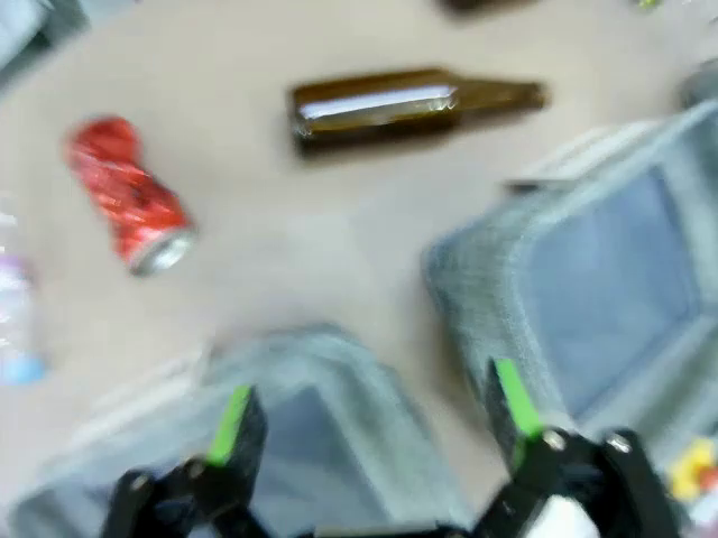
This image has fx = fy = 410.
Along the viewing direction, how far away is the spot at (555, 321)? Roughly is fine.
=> Roughly 29 cm from the viewpoint.
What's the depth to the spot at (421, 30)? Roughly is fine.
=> Approximately 31 cm.
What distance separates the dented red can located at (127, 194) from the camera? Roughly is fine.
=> Estimated at 24 cm.
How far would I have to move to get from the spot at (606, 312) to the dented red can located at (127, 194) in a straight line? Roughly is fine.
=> That's roughly 38 cm.
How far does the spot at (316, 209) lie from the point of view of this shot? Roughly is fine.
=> About 29 cm.
